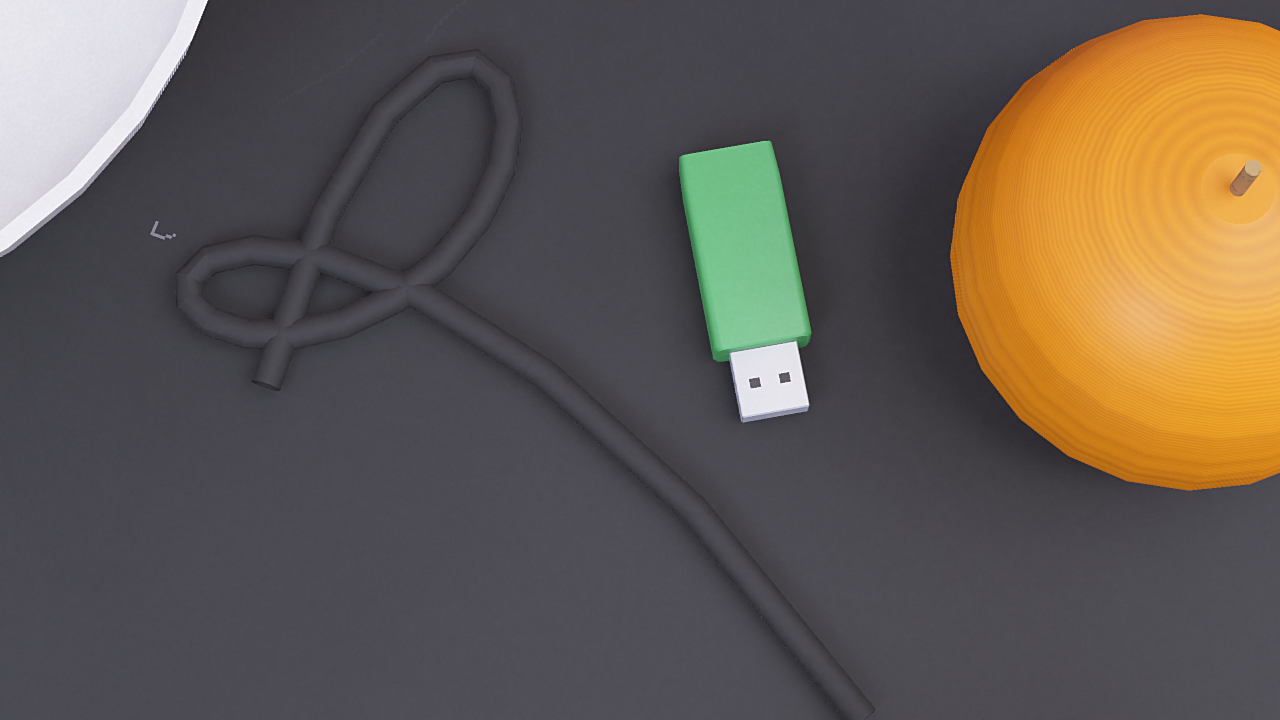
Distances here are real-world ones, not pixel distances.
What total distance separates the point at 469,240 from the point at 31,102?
0.270 feet

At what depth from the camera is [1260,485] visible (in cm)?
43.6

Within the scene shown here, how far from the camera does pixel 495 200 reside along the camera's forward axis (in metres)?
0.444

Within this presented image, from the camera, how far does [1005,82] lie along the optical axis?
1.487ft

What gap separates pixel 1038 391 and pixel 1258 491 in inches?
2.56

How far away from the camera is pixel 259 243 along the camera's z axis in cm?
44.2

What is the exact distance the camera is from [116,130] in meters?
0.400

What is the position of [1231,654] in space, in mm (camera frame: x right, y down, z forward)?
(102, 51, 429)

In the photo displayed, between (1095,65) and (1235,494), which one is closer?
(1095,65)

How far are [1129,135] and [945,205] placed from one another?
0.072m

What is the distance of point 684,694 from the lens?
428 mm

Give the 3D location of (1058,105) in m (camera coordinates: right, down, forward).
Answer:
(0.066, -0.040, 0.390)

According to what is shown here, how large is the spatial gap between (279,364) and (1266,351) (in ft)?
0.558

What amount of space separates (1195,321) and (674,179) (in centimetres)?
11.2

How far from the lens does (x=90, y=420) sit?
44.0cm

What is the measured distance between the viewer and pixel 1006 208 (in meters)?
0.389

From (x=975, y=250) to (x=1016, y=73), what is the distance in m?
0.068

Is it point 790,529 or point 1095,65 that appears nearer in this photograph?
point 1095,65

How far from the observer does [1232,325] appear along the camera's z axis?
37.3 centimetres

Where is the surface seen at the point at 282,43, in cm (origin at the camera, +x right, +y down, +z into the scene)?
(-6.6, -5.8, 45.6)
